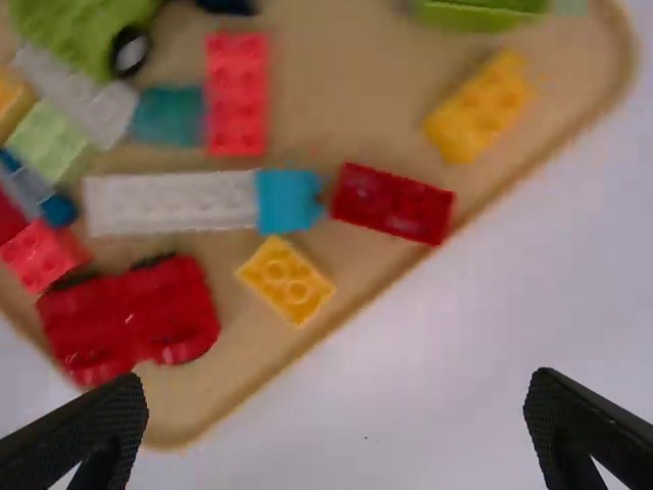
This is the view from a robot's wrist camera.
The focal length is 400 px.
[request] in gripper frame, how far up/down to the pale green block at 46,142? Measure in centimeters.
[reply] Up 3.0 centimeters
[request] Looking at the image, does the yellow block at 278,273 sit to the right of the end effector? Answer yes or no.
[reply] No
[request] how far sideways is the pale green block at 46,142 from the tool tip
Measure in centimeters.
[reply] Left 15.7 centimeters
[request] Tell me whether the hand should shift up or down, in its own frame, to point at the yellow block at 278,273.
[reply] Down
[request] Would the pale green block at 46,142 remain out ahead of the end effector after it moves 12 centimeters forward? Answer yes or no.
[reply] Yes
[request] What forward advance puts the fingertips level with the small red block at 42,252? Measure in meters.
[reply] 0.126 meters
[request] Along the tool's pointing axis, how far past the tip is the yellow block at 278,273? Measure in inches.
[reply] 5.0 inches
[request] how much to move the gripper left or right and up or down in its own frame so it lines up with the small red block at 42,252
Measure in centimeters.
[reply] Left 16.4 centimeters / down 2.6 centimeters
